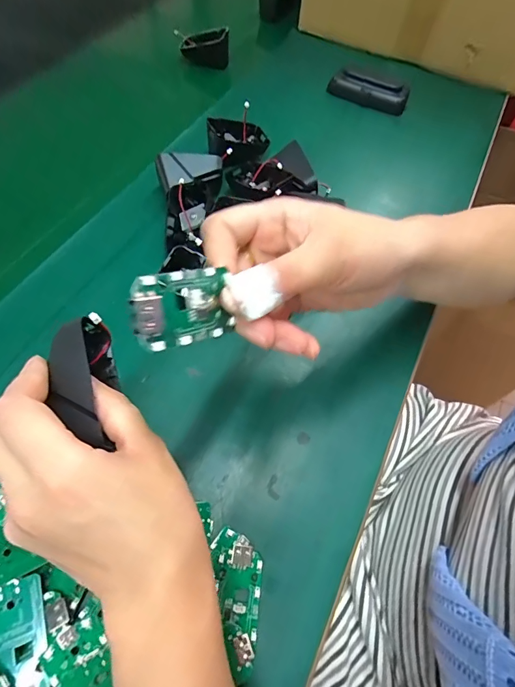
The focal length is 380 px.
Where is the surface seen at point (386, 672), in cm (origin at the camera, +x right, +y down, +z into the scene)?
(10.5, 26.8, 30.8)

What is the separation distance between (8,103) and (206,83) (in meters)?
1.056

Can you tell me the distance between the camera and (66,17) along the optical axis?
133.2 centimetres

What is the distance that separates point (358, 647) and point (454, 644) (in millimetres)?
134

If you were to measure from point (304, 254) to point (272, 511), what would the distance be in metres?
0.292

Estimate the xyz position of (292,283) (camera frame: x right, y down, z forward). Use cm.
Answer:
(1.6, -2.8, 17.7)

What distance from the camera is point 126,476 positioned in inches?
6.35

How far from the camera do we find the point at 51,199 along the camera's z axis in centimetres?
139.9

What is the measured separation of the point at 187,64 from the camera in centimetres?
57.5

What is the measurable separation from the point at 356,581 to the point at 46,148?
1.597 m

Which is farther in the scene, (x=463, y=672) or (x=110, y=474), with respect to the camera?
(x=463, y=672)

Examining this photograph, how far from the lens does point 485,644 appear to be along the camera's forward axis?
18.8 centimetres

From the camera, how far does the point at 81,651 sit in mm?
213

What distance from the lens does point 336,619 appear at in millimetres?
325

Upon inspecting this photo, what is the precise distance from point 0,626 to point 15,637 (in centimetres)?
1.0

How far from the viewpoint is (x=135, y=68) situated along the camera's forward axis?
1.466m

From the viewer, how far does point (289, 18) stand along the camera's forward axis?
0.640 m

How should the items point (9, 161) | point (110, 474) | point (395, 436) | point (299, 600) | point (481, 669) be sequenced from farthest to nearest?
point (9, 161) > point (395, 436) > point (299, 600) > point (481, 669) > point (110, 474)

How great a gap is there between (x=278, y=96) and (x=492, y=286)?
51.8 cm

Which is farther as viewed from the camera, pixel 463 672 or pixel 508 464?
pixel 508 464

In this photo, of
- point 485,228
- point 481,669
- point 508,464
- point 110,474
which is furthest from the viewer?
point 485,228

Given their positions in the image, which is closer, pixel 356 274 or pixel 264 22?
pixel 356 274

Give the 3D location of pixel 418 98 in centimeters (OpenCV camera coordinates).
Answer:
(23.5, -35.7, 55.0)
